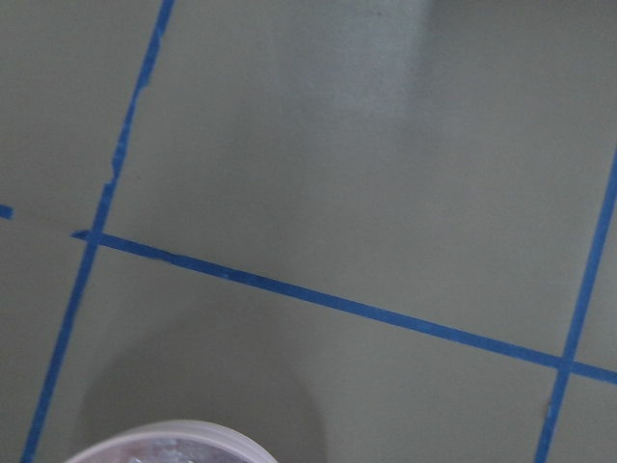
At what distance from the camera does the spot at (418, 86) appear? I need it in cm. Roughly 37.4 centimetres from the viewpoint.
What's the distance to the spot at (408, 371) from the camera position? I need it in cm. Somewhere near 36.7 centimetres.
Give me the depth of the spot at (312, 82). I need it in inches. The camera is 14.7 inches from the spot at (312, 82).
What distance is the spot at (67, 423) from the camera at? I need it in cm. I'd estimate 36.4 centimetres.
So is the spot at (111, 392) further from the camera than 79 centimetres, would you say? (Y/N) N
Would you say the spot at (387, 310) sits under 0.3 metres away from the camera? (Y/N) N
